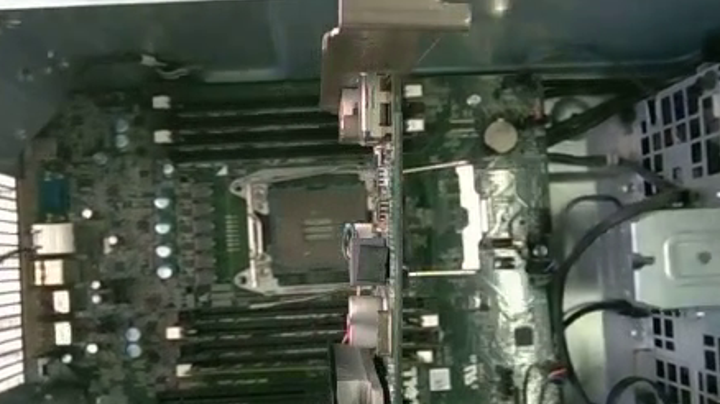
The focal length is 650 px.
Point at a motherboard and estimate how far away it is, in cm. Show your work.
Pixel: (199, 209)
Endpoints: (34, 298), (544, 284)
Apparent size = sqrt((544 - 34)^2 + (298 - 284)^2) = 510 px
True size: about 30.0 cm
Distance = focal length * true size / apparent size = 650 * 30.0 / 510 = 38.2 cm
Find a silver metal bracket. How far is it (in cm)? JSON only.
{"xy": [701, 257], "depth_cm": 31.6}
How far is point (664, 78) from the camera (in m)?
0.388
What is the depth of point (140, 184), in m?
0.388
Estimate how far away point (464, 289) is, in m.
0.393
